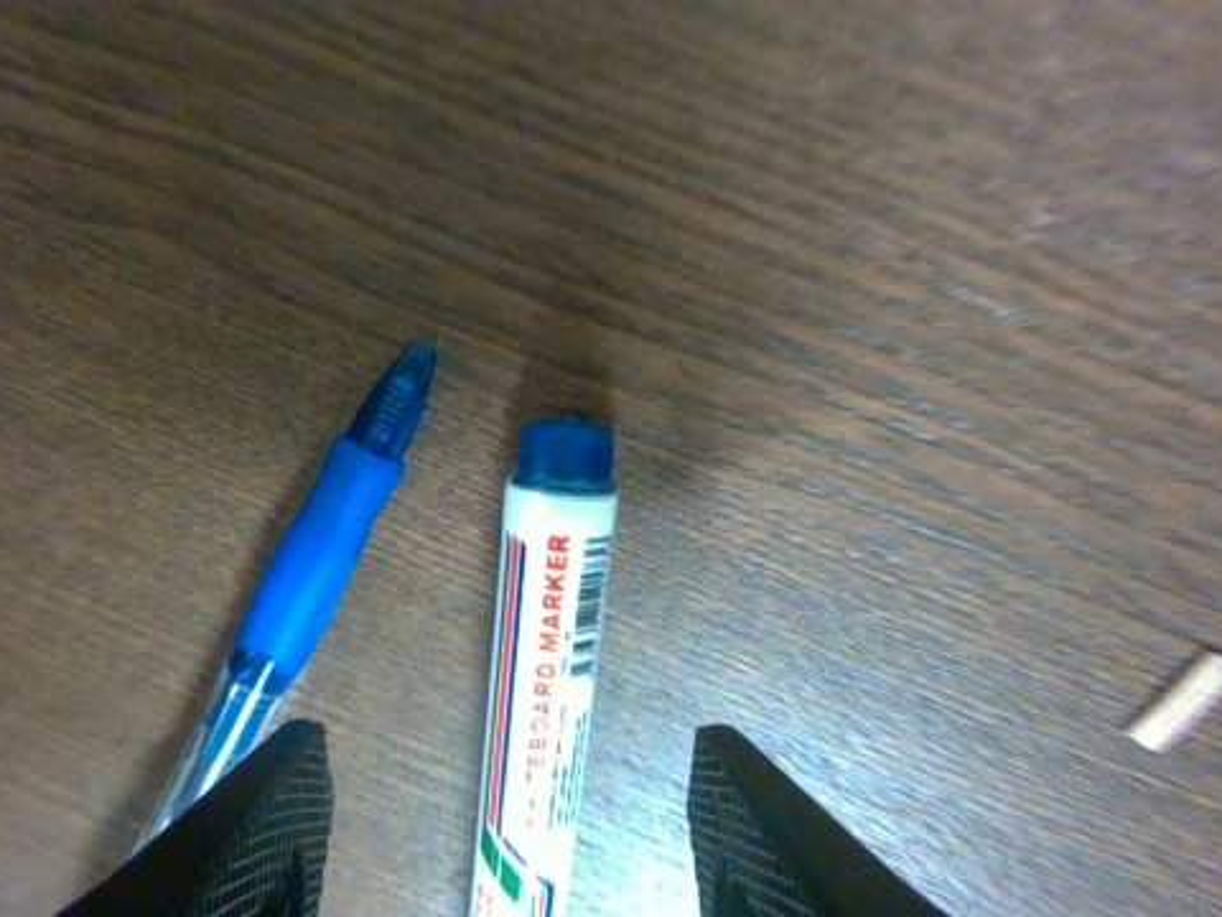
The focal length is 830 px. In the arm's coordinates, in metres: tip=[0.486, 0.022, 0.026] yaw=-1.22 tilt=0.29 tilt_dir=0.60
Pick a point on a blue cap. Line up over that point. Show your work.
Blue cap: at (566, 444)
Where the gripper would land: (521, 687)
Error right in the picture ≈ 0.006 m
Error up in the picture ≈ 0.033 m
Picture right, in the arm's axes = (cos(yaw), sin(yaw)) = (cos(-1.22), sin(-1.22)) = (0.344, -0.939)
Picture up, in the arm's axes = (-sin(yaw), cos(yaw)) = (0.939, 0.344)
Move = error right × picture right + error up × picture up = 0.006 × (0.344, -0.939) + 0.033 × (0.939, 0.344) = (0.033, 0.006) m
Goal = tip + move = (0.486, 0.022) + (0.033, 0.006) = (0.519, 0.028) m
Length of the move = √(0.033² + 0.006²) = 0.034 m
Lined up to begin with (within 0.02 m)? 0.034 ≥ 0.02, so no
